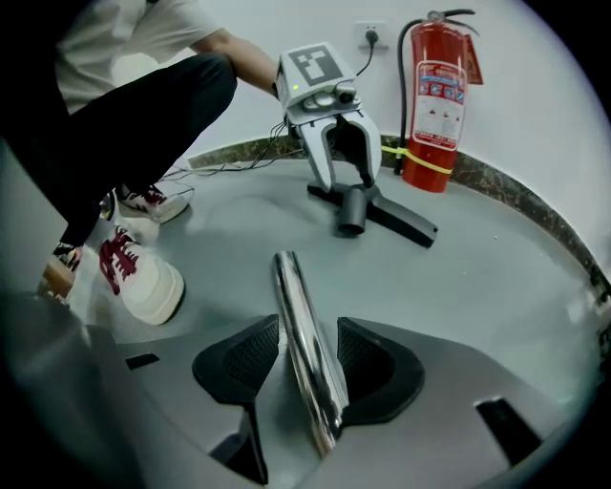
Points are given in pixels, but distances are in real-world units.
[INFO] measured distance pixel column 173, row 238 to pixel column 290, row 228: 30.4cm
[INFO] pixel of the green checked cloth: green checked cloth not visible
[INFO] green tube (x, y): no green tube in this image
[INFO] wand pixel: column 302, row 334
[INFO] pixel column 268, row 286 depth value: 18.0cm
